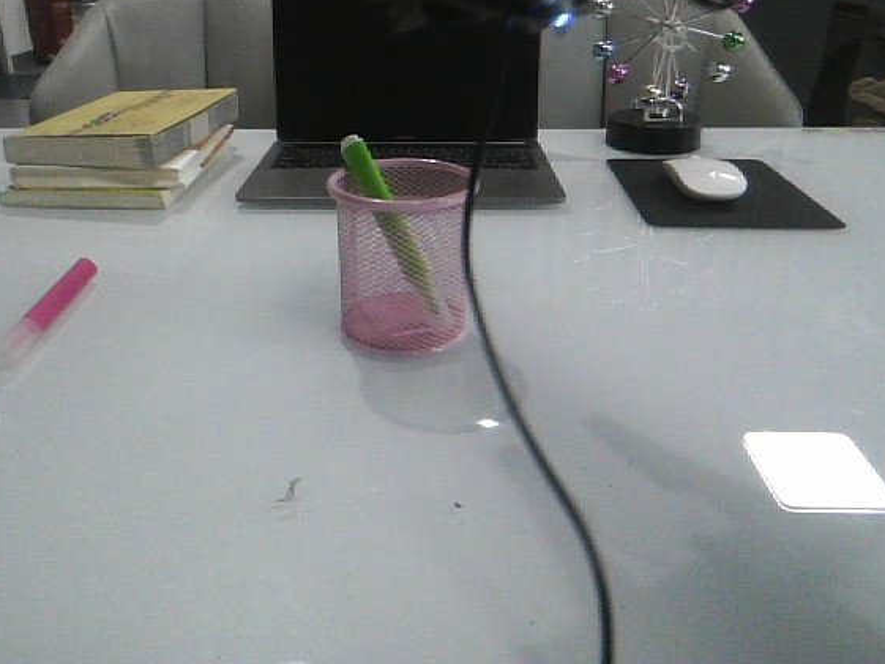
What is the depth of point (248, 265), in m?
0.60
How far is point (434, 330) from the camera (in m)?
0.46
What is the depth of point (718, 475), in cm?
36.6
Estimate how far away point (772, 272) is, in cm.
58.3
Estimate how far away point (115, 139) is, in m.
0.69
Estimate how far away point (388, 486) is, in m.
0.36
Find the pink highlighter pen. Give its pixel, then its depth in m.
(78, 276), 0.542 m
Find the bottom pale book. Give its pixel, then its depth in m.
(158, 199), 0.705 m
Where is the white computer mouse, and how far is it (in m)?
(715, 179), 0.705 m
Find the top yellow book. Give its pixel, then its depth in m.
(122, 134), 0.698 m
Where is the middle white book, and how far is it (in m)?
(177, 171), 0.713 m
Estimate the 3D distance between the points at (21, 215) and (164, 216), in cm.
13.5
